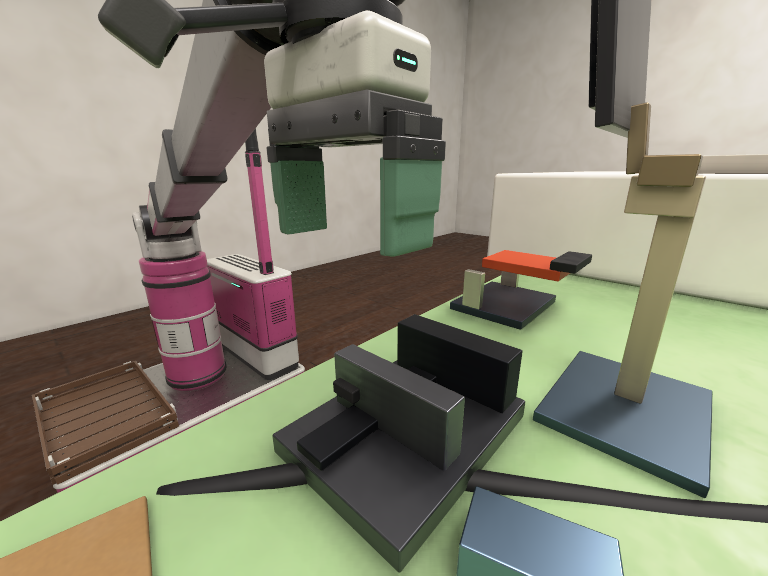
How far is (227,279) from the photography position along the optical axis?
1.464 metres

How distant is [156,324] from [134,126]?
7.174ft

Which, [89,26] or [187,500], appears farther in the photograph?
[89,26]

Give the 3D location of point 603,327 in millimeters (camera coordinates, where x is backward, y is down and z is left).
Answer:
(-671, 77, -427)

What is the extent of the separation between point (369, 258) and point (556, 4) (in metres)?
4.147

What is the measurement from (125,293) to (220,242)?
2.857 ft

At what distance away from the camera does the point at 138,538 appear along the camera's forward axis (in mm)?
282

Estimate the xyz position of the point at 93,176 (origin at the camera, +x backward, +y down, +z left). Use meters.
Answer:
(-2.518, -0.815, 2.122)

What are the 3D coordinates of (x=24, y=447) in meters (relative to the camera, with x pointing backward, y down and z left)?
(-1.446, 0.669, 1.508)

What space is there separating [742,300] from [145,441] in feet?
5.540

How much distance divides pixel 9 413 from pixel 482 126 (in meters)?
6.097

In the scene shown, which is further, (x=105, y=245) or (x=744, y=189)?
(x=105, y=245)

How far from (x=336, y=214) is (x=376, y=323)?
209.8 cm

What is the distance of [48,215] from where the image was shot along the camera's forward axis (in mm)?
2389

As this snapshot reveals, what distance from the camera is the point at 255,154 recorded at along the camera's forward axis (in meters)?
1.237

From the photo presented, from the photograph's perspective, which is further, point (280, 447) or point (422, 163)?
point (280, 447)

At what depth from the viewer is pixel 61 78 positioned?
2295 millimetres

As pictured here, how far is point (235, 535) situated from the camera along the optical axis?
0.292 m

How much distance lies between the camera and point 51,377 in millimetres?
1938

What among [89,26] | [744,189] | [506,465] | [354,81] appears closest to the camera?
[354,81]

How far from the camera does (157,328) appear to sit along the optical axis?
1.293m

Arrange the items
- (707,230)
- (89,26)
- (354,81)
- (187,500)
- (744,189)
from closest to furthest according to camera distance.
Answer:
1. (354,81)
2. (187,500)
3. (744,189)
4. (707,230)
5. (89,26)

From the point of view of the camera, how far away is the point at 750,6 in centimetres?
346.6
